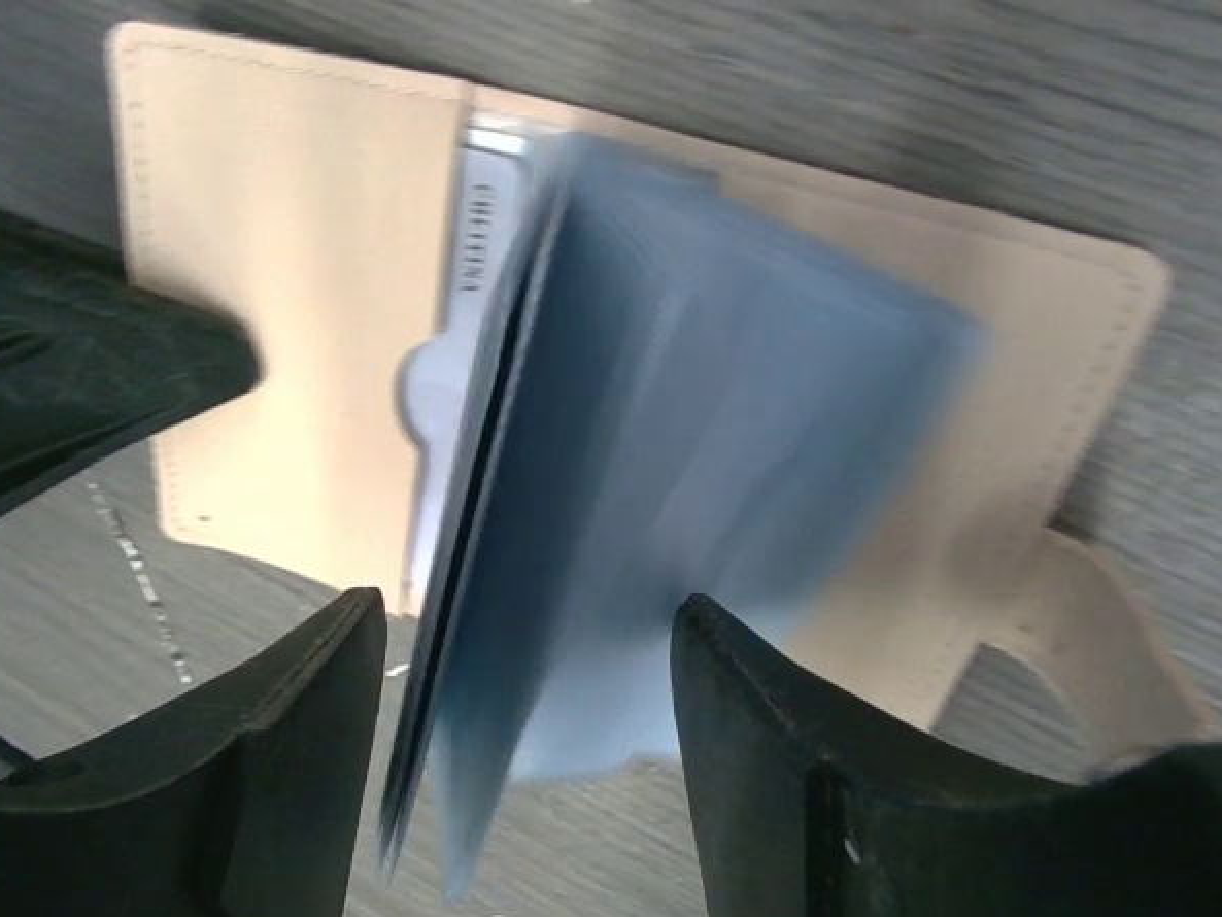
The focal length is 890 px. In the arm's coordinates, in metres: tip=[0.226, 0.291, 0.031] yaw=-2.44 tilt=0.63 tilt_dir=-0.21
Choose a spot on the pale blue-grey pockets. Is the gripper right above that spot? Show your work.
Pale blue-grey pockets: pixel (666, 518)
Spot straight below the gripper: (525, 608)
Offset right in the picture ≈ 0.020 m
Offset up in the picture ≈ 0.016 m
Picture right, in the arm's axes = (cos(yaw), sin(yaw)) = (cos(-2.44), sin(-2.44)) = (-0.764, -0.645)
Picture up, in the arm's axes = (-sin(yaw), cos(yaw)) = (0.645, -0.764)
Move = offset right * picture right + offset up * picture up = 0.020 * (-0.764, -0.645) + 0.016 * (0.645, -0.764) = (-0.005, -0.025) m
New position = tip + move = (0.226, 0.291) + (-0.005, -0.025) = (0.221, 0.266) m
Distance to move = sqrt((-0.005)^2 + (-0.025)^2) = 0.025 m
Lined up (within 0.02 m)? 0.025 >= 0.02, so no
